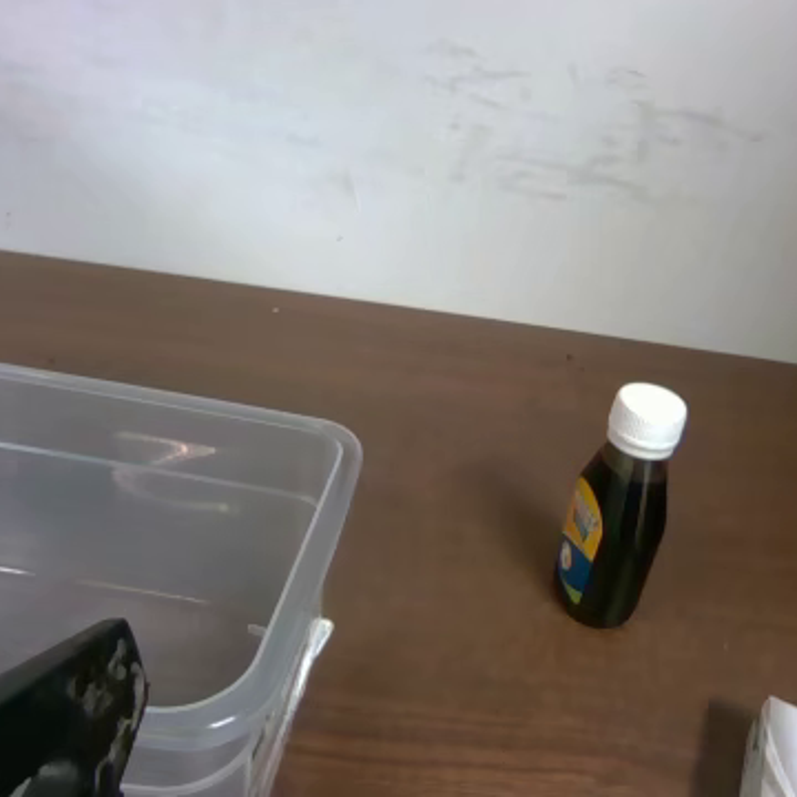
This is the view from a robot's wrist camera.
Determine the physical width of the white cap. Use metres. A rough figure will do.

0.03

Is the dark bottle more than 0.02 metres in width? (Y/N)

Y

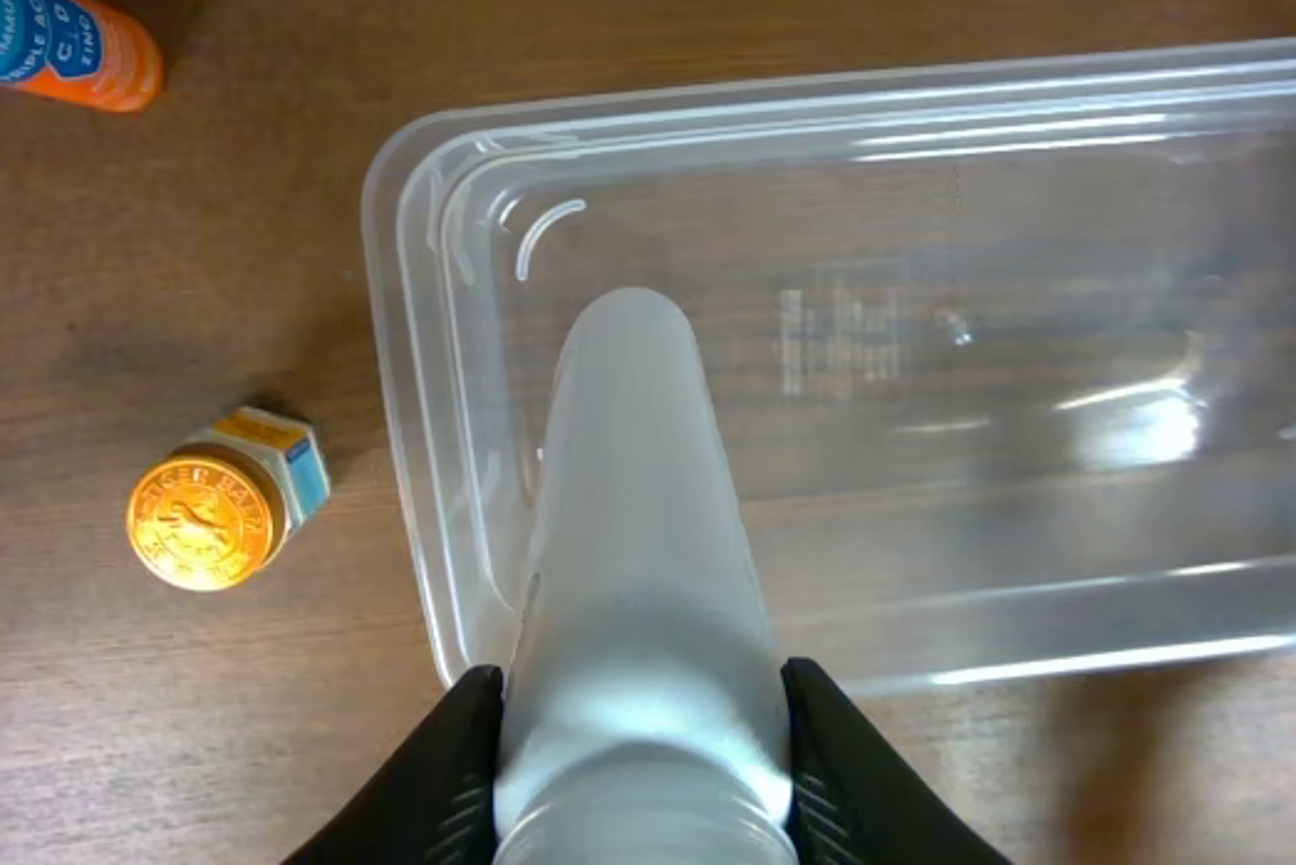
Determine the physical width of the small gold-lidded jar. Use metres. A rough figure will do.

0.04

